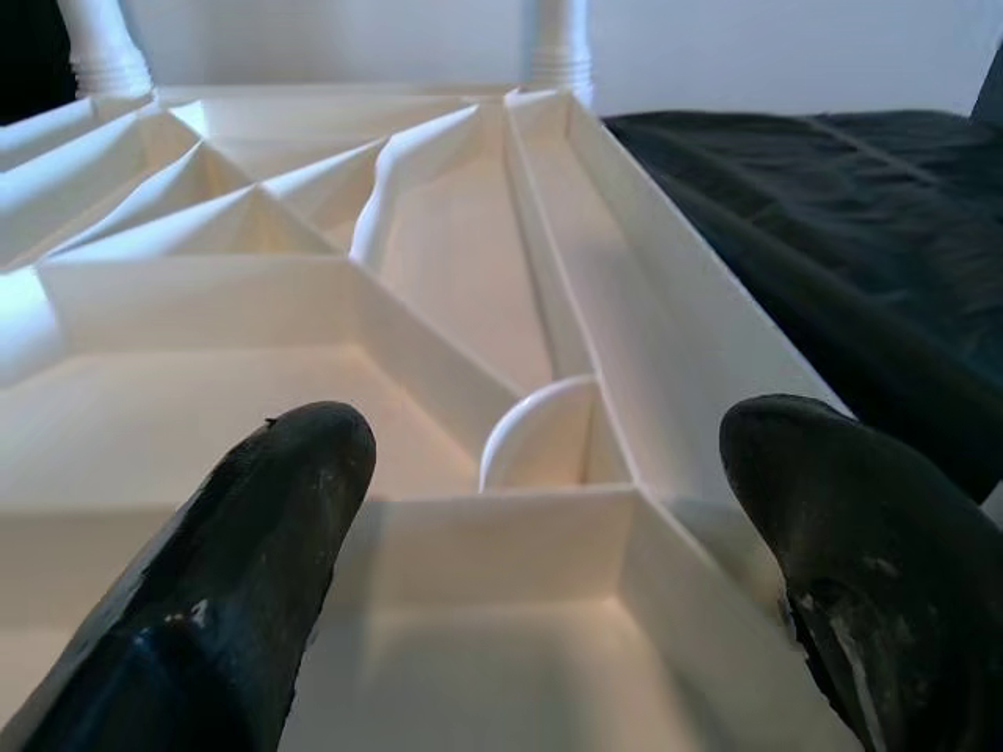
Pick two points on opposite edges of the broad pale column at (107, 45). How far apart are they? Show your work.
Real span ~ 3.9 cm
Opposite edges: (70, 53), (132, 40)
Apparent span = sqrt((132 - 70)**2 + (53 - 40)**2) = 63 px
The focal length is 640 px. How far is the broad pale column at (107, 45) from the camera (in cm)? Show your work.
Distance = focal length * real span / apparent span = 640 * 3.9 / 63 = 39.6 cm
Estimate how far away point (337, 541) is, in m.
0.09
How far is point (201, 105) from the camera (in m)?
0.38
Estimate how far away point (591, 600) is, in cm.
12.0
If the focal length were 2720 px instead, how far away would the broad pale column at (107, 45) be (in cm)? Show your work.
Distance = focal length * real span / apparent span = 2720 * 3.9 / 63 = 168.4 cm
